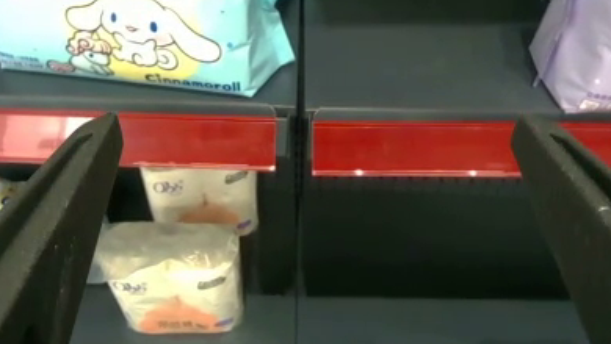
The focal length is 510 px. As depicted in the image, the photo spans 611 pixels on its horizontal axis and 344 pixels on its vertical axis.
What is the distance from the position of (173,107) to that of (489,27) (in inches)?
11.15

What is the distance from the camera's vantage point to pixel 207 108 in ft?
1.16

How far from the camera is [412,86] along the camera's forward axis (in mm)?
385

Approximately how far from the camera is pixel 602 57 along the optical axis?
1.100 feet

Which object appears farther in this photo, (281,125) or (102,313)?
(102,313)

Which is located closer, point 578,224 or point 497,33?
point 578,224

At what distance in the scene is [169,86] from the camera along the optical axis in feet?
1.20

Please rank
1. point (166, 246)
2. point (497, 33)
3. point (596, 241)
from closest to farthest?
point (596, 241) < point (497, 33) < point (166, 246)

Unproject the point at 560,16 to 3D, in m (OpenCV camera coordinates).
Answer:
(0.177, -0.109, 0.364)

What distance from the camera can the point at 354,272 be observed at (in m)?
0.75

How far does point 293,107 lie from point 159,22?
0.349ft

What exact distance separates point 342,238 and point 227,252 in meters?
0.25

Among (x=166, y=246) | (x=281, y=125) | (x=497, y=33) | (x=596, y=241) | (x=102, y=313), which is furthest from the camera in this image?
(x=102, y=313)

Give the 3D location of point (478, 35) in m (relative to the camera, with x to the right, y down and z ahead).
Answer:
(0.147, -0.118, 0.444)

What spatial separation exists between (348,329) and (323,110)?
16.44 inches

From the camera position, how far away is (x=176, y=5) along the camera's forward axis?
1.031 ft

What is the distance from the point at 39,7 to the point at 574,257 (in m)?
0.35

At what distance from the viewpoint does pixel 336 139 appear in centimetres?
36.3

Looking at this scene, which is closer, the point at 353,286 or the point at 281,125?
the point at 281,125

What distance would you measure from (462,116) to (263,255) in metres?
0.45

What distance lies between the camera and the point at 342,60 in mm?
411

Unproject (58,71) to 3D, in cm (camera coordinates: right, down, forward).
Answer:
(-18.3, -7.5, 37.0)

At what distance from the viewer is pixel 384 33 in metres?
0.44
